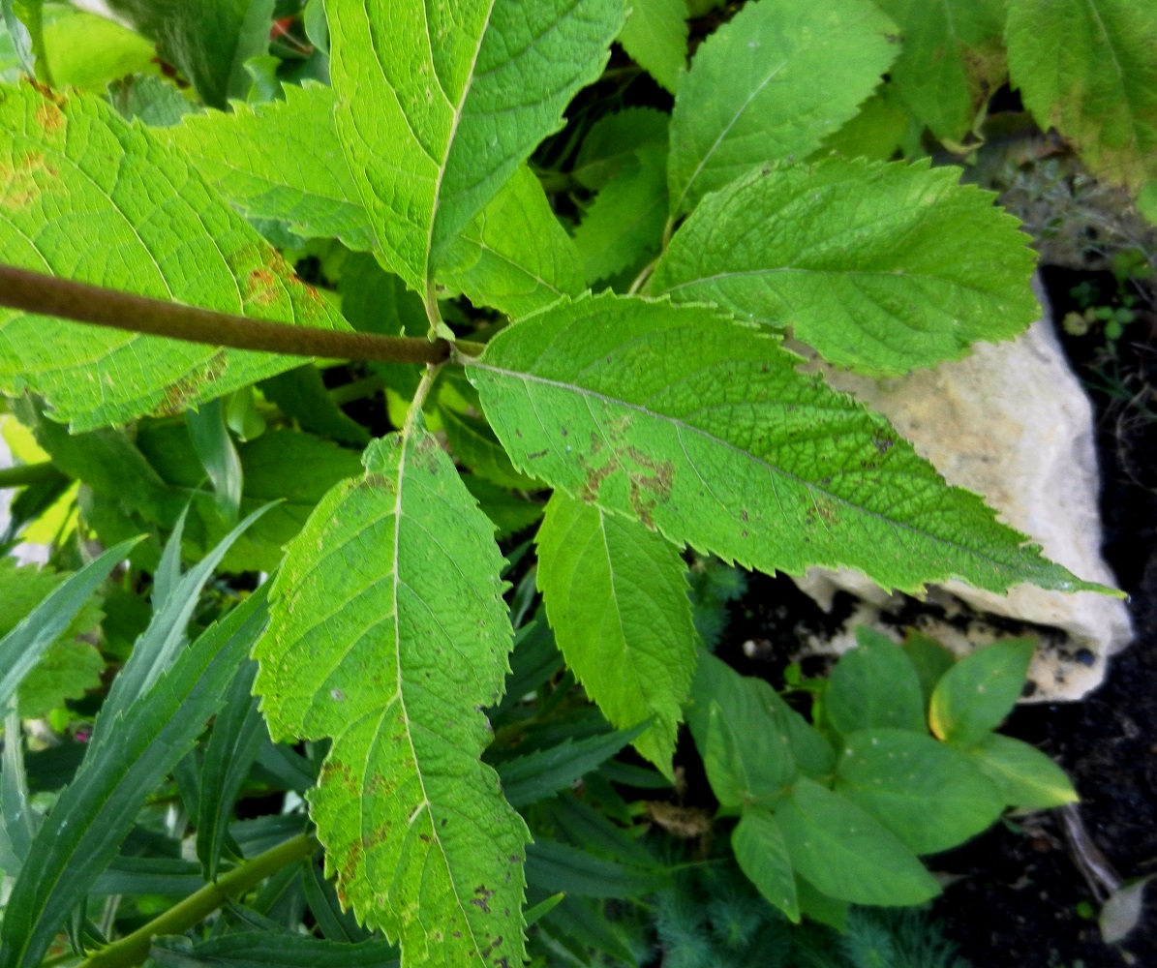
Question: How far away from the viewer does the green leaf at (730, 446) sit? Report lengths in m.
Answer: 0.254 m.

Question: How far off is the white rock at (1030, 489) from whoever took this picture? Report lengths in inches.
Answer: 19.8 in.

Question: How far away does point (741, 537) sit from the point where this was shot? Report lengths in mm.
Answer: 251 mm.

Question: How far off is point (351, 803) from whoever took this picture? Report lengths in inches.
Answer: 10.2 in.

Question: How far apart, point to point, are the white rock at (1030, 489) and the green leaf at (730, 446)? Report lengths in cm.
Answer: 31.0 cm.

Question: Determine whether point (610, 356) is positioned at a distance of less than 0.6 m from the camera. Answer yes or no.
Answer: Yes.

